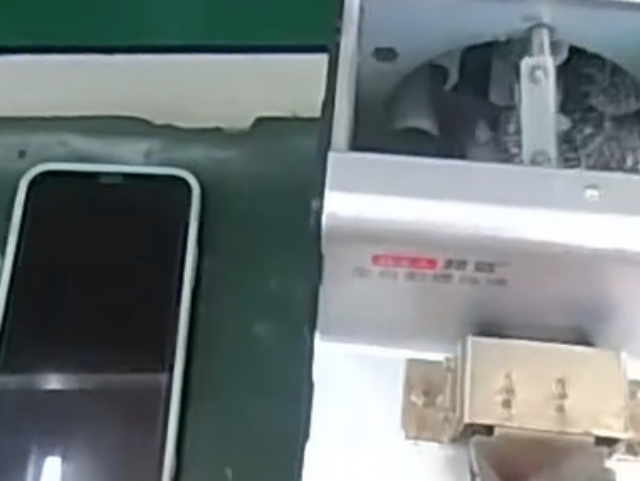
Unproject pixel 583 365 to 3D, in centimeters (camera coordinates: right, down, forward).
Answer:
(7.3, 3.5, 30.8)

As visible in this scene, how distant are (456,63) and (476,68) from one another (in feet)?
0.04

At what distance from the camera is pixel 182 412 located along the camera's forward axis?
40.8cm

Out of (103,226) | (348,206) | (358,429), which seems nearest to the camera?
(348,206)

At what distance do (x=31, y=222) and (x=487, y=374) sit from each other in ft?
0.70

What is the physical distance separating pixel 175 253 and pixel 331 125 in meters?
0.14

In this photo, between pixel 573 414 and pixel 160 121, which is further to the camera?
pixel 160 121

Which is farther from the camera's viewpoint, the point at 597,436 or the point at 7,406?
the point at 7,406

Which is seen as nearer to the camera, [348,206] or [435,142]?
[348,206]

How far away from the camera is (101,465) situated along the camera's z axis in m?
0.40

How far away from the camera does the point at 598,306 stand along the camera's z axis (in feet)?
1.08

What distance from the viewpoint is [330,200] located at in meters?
0.29

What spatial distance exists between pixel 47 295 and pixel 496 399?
0.20m

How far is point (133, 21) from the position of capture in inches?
57.00

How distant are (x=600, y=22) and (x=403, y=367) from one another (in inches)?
4.72

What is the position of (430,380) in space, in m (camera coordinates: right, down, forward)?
(0.033, 0.041, 0.328)

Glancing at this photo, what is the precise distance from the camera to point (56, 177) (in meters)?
0.45

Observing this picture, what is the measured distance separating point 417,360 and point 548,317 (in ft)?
0.13

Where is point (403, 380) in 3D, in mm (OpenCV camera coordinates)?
(25, 42, 332)

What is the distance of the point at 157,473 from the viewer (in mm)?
398

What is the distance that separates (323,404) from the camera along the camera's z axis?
330mm

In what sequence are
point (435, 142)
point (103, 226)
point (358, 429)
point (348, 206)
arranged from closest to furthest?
point (348, 206)
point (358, 429)
point (435, 142)
point (103, 226)

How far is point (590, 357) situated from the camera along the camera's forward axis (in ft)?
1.01
